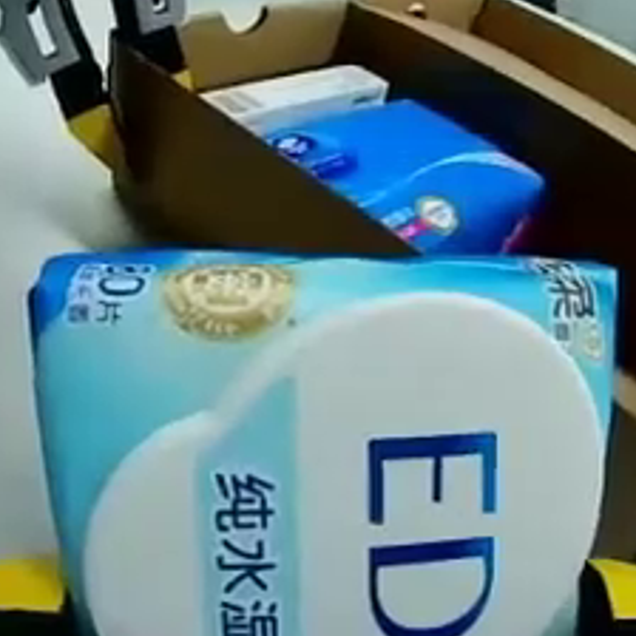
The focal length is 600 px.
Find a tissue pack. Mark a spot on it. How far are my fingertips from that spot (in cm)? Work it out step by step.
Where the fingertips would meet: pixel (353, 541), depth ≈ 12.8 cm
Tissue pack: pixel (410, 166), depth ≈ 24.4 cm
Ahead = object depth − fingertip depth = 24.4 − 12.8 = 11.6 cm
Right of the fingertips ≈ 3.3 cm
Down from the fingertips ≈ -11.0 cm
Straight-line distance = √(ahead² + right² + down²) = √(11.6² + 3.3² + (-11.0)²) = 16.3 cm
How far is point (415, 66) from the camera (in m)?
0.305
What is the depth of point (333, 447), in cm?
7.6
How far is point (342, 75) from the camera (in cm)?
29.7
